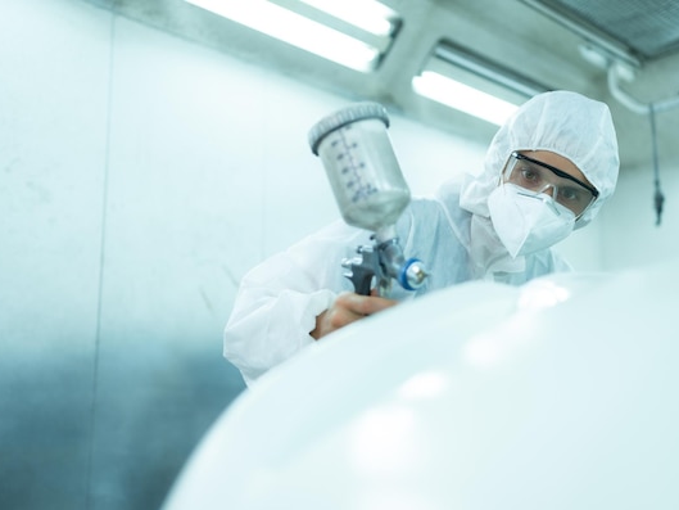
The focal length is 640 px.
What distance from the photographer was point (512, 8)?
7.63 ft

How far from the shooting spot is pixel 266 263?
1.31m

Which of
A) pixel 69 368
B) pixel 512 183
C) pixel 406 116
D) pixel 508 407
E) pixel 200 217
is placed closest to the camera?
pixel 508 407

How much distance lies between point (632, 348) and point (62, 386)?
1.51 metres

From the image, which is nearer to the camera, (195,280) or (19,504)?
(19,504)

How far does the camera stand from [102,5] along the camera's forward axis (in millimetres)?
1792

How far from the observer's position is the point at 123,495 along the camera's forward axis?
1735 millimetres

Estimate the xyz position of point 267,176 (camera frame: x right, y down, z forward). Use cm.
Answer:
(-24, -26, 217)

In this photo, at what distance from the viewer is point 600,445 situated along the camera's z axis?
1.36 ft

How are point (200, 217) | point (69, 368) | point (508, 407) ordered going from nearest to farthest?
point (508, 407)
point (69, 368)
point (200, 217)

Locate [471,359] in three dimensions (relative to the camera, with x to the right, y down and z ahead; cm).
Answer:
(10, 8, 48)

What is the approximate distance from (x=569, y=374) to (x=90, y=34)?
5.59ft

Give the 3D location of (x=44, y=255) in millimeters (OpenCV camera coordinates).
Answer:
(-742, 0, 1642)

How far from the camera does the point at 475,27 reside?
7.85 feet

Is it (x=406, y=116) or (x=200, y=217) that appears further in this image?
(x=406, y=116)

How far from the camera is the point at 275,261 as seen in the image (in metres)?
1.30

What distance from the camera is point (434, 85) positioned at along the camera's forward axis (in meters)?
2.52

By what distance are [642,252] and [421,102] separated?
1.54 meters

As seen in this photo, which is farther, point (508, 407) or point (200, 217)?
point (200, 217)

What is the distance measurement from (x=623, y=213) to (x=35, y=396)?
292 cm

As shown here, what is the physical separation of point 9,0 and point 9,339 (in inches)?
33.4

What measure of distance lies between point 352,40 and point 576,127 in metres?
1.05

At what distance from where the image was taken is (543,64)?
267cm
